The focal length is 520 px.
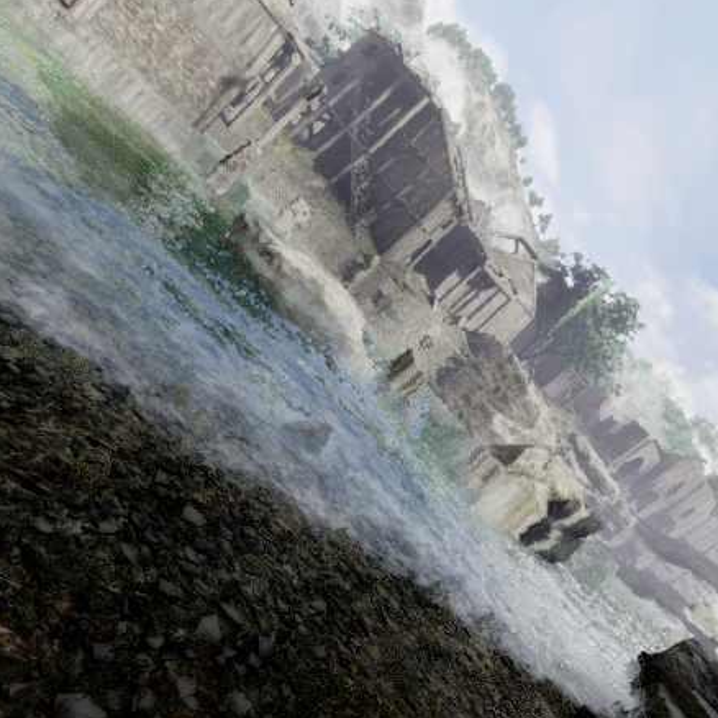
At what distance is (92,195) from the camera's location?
12.3 metres

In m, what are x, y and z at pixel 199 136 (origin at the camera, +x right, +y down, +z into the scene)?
(-6.30, -8.90, 21.61)

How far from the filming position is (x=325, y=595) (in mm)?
5815

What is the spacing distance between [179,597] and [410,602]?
441 centimetres

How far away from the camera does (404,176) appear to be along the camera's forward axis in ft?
115

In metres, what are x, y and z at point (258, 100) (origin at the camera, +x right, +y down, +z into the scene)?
(-4.96, -13.01, 26.92)

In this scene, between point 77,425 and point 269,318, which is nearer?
point 77,425

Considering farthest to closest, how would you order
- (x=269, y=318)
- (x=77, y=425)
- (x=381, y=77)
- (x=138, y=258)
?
(x=381, y=77), (x=269, y=318), (x=138, y=258), (x=77, y=425)

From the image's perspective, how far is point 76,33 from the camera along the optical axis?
17274 millimetres

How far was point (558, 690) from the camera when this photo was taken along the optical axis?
953cm

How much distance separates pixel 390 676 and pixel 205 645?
7.38ft

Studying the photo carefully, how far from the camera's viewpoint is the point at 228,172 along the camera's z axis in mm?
20964

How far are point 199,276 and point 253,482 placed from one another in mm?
8250

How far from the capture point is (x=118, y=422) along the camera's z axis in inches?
231

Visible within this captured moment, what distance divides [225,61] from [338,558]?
20783mm

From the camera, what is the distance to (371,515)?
379 inches

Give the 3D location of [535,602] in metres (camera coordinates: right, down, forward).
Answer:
(5.03, 6.89, 14.49)

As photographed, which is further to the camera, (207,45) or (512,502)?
(207,45)

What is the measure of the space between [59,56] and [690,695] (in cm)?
2627

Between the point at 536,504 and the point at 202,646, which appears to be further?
the point at 536,504

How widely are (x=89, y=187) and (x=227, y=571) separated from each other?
10623 mm

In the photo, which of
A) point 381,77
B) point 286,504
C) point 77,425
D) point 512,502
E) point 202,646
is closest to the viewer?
point 202,646

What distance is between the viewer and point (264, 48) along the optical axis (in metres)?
21.2
